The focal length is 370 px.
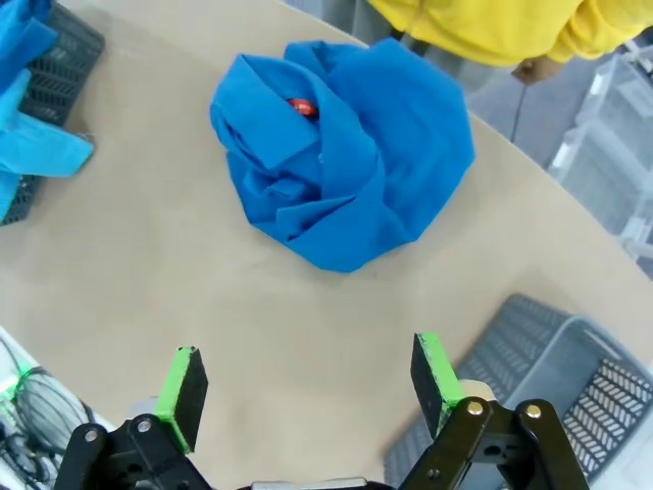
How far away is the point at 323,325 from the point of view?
40.6 cm

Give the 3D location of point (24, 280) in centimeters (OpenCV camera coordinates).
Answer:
(-43.9, 3.6, 41.1)

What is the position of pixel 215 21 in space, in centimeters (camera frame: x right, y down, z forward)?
(-12.7, -26.6, 35.2)

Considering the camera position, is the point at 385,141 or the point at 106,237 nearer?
the point at 385,141

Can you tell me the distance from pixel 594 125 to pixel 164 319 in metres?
1.462

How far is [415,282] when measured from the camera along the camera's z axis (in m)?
0.396

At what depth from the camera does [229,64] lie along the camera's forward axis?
361 millimetres

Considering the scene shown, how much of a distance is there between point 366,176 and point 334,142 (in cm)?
3.6

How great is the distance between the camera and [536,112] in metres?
1.183

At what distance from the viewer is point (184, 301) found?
16.01 inches

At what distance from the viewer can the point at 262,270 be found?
398 millimetres

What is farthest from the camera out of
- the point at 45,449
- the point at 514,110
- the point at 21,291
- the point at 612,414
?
the point at 514,110

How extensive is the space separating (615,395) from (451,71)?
1.756 feet

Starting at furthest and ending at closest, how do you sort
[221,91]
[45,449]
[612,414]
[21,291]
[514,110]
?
[514,110]
[45,449]
[21,291]
[612,414]
[221,91]

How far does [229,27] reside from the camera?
35.3 centimetres

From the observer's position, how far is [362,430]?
1.405 feet

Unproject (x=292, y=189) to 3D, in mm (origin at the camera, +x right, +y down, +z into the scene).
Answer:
(-29, -56, 312)

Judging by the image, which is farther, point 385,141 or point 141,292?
point 141,292

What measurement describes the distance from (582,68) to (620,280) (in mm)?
1279

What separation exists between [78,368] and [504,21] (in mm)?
719

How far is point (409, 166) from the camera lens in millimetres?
315

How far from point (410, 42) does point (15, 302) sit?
28.60 inches
